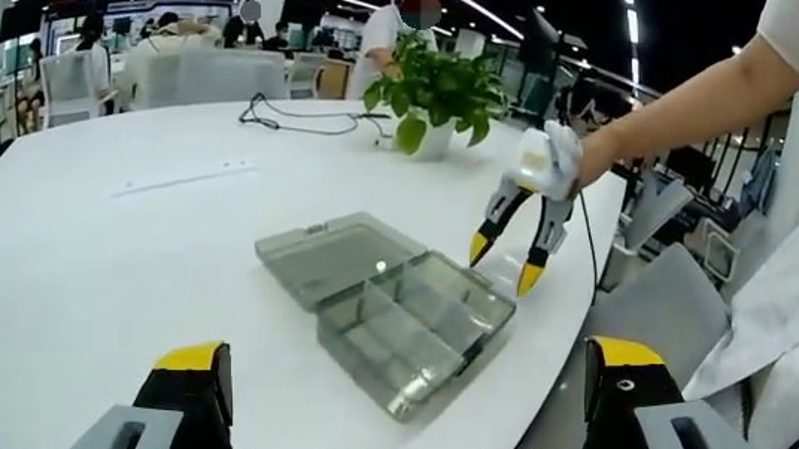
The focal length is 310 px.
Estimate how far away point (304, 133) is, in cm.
77.7
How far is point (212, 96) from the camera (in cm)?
93.7
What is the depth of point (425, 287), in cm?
35.4
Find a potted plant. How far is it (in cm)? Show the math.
Location: (443, 96)
Endpoints: (400, 74), (488, 133)
Apparent size = √((488 - 400)² + (133 - 74)²) = 106 px
Actual size ≈ 26.0 cm
Distance from the camera = focal length × actual size / apparent size = 310 × 26.0 / 106 = 76.0 cm
